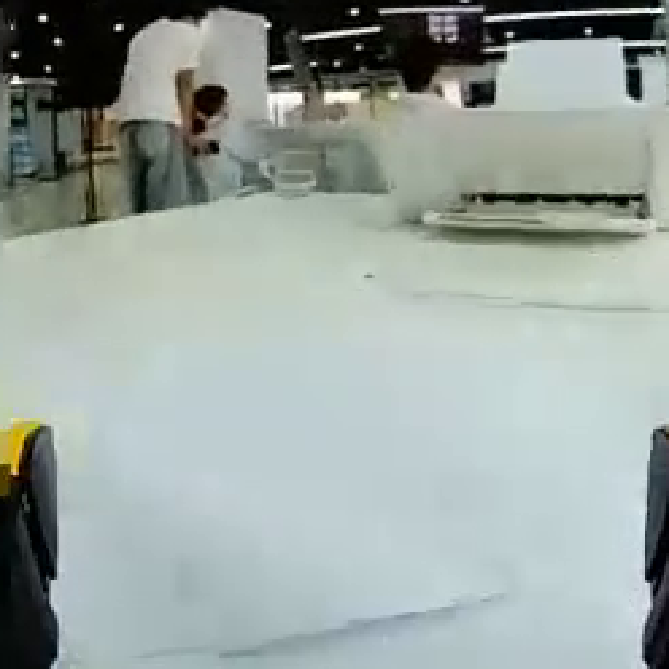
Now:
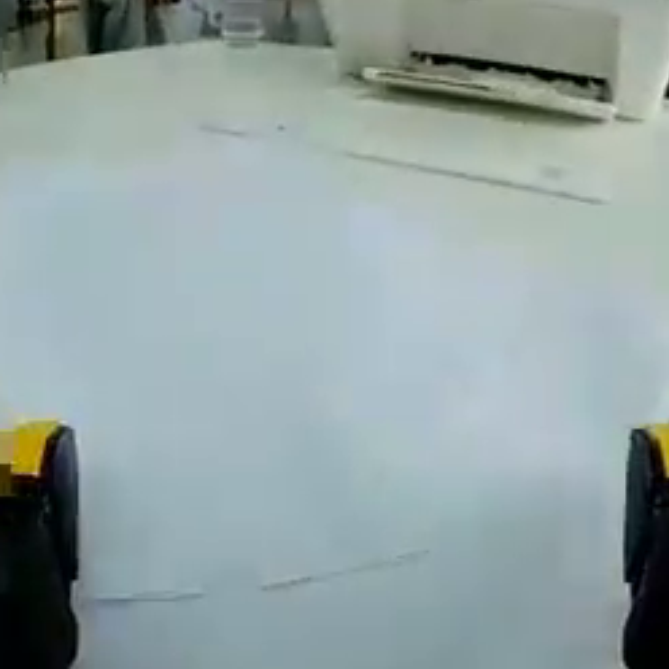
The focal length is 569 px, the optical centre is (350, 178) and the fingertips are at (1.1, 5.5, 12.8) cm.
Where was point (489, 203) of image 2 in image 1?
[560, 324]
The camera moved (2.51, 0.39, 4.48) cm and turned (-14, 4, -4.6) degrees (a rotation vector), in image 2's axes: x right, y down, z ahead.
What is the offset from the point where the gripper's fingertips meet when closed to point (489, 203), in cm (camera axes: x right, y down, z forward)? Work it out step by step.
Match in image 1: (560, 324)
Lens distortion: too large to triangulate
Depth ≈ 30.6 cm
Right of the camera = (x − centre x) × depth / focal length = (489 − 350) × 30.6 / 569 = 7.5 cm
Down from the camera = (y − centre y) × depth / focal length = (203 − 178) × 30.6 / 569 = 1.3 cm
From the fingertips = (right, down, depth) − fingertips = (7.5, 1.3, 30.6) − (1.1, 5.5, 12.8) = (6.4, -4.2, 17.8) cm
Between the fingers? no
